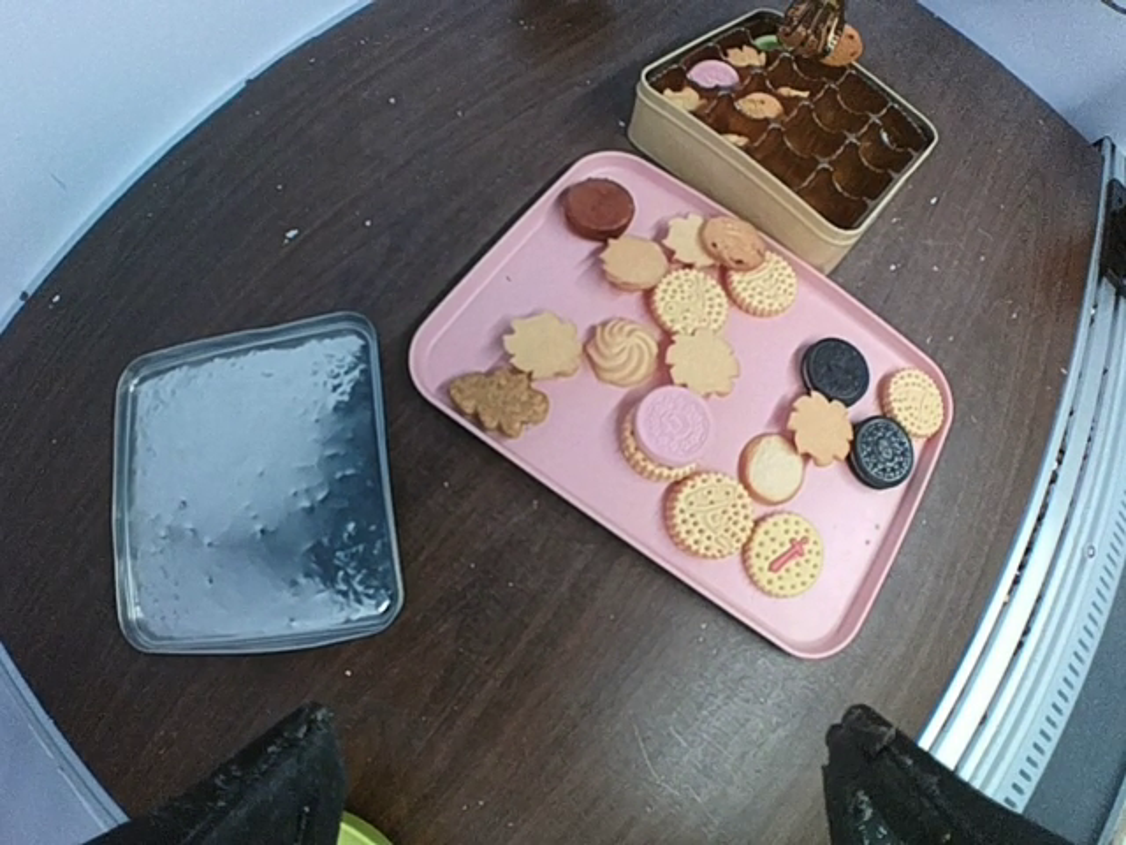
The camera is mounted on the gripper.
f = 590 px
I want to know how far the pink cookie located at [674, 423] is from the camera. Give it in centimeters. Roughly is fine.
32 cm from the camera.

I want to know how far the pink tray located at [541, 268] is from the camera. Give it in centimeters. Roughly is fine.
36 cm from the camera.

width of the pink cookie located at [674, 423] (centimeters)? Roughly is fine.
That'd be about 4 cm.

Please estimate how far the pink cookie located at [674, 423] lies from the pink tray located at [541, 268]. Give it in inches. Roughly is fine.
About 5 in, straight-line.

